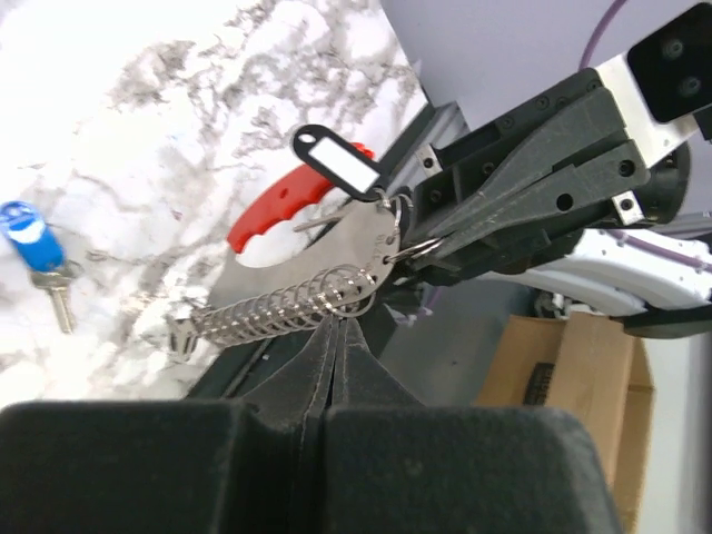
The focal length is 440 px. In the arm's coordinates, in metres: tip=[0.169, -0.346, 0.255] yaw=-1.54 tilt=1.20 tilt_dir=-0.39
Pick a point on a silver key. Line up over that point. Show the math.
Silver key: at (56, 283)
Where the gripper would land: (113, 332)
Error right in the image ~ -0.039 m
Error up in the image ~ 0.033 m
Image right, in the arm's axes = (cos(yaw), sin(yaw)) = (cos(-1.54), sin(-1.54)) = (0.031, -1.000)
Image up, in the arm's axes = (-sin(yaw), cos(yaw)) = (1.000, 0.031)
Move = error right * image right + error up * image up = -0.039 * (0.031, -1.000) + 0.033 * (1.000, 0.031) = (0.032, 0.040) m
Goal = tip + move = (0.169, -0.346) + (0.032, 0.040) = (0.201, -0.306) m
Length of the move = sqrt(0.032**2 + 0.040**2) = 0.051 m
Lined up before the move (within 0.02 m)? 0.051 >= 0.02, so no
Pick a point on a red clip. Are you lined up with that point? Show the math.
Red clip: at (303, 188)
Where the gripper would land: (113, 332)
Error right in the image ~ 0.028 m
Error up in the image ~ 0.071 m
Image right, in the arm's axes = (cos(yaw), sin(yaw)) = (cos(-1.54), sin(-1.54)) = (0.031, -1.000)
Image up, in the arm's axes = (-sin(yaw), cos(yaw)) = (1.000, 0.031)
Move = error right * image right + error up * image up = 0.028 * (0.031, -1.000) + 0.071 * (1.000, 0.031) = (0.072, -0.026) m
Goal = tip + move = (0.169, -0.346) + (0.072, -0.026) = (0.241, -0.372) m
Length of the move = sqrt(0.072**2 + (-0.026)**2) = 0.077 m
Lined up (within 0.02 m)? 0.077 >= 0.02, so no
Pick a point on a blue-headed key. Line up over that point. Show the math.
Blue-headed key: at (23, 225)
Where the gripper would land: (113, 332)
Error right in the image ~ -0.060 m
Error up in the image ~ 0.068 m
Image right, in the arm's axes = (cos(yaw), sin(yaw)) = (cos(-1.54), sin(-1.54)) = (0.031, -1.000)
Image up, in the arm's axes = (-sin(yaw), cos(yaw)) = (1.000, 0.031)
Move = error right * image right + error up * image up = -0.060 * (0.031, -1.000) + 0.068 * (1.000, 0.031) = (0.066, 0.062) m
Goal = tip + move = (0.169, -0.346) + (0.066, 0.062) = (0.235, -0.284) m
Length of the move = sqrt(0.066**2 + 0.062**2) = 0.091 m
Lined up before the move (within 0.02 m)? 0.091 >= 0.02, so no
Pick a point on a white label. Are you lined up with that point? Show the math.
White label: at (327, 152)
Where the gripper would land: (113, 332)
Error right in the image ~ 0.013 m
Error up in the image ~ 0.075 m
Image right, in the arm's axes = (cos(yaw), sin(yaw)) = (cos(-1.54), sin(-1.54)) = (0.031, -1.000)
Image up, in the arm's axes = (-sin(yaw), cos(yaw)) = (1.000, 0.031)
Move = error right * image right + error up * image up = 0.013 * (0.031, -1.000) + 0.075 * (1.000, 0.031) = (0.075, -0.011) m
Goal = tip + move = (0.169, -0.346) + (0.075, -0.011) = (0.244, -0.357) m
Length of the move = sqrt(0.075**2 + (-0.011)**2) = 0.076 m
Lined up (within 0.02 m)? 0.076 >= 0.02, so no
